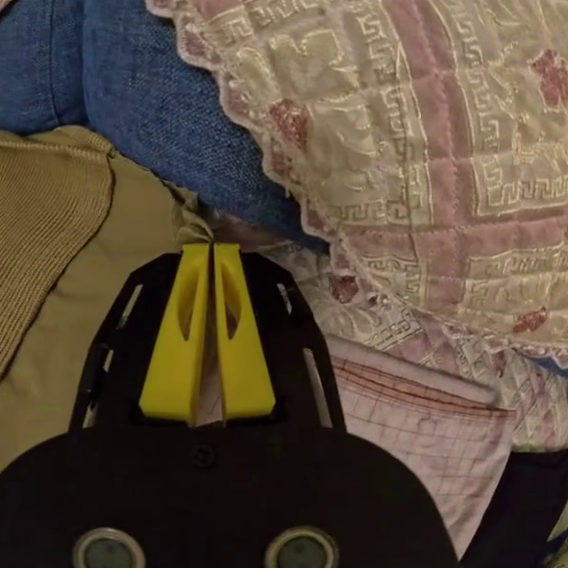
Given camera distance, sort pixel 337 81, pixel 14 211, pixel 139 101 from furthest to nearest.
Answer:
pixel 14 211, pixel 139 101, pixel 337 81

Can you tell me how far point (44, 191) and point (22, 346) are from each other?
0.204m

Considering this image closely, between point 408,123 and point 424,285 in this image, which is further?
point 424,285

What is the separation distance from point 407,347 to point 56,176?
0.508 meters

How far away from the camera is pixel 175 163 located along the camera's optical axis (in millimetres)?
242

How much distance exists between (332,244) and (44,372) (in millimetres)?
322

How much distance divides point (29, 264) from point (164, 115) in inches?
9.50

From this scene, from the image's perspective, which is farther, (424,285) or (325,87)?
(424,285)

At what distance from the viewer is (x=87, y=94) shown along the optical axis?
0.802 feet

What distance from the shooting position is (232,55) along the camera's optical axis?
0.141m

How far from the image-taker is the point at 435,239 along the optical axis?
201mm

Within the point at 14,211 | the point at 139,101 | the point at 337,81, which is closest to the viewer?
the point at 337,81

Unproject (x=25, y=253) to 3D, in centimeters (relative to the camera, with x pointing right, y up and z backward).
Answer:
(-31.0, 2.8, -22.5)

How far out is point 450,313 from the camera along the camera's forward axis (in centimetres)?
25.9

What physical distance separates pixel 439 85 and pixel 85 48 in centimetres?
41.6

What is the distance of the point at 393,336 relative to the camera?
33.1 centimetres

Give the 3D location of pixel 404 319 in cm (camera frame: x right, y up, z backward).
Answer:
(15.4, -4.7, -33.4)

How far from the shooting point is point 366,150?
0.169 meters

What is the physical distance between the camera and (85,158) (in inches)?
9.82

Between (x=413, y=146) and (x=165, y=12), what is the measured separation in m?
0.206

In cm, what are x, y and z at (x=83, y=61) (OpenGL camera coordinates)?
(-27.9, 32.6, -22.9)

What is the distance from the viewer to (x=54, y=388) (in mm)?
203
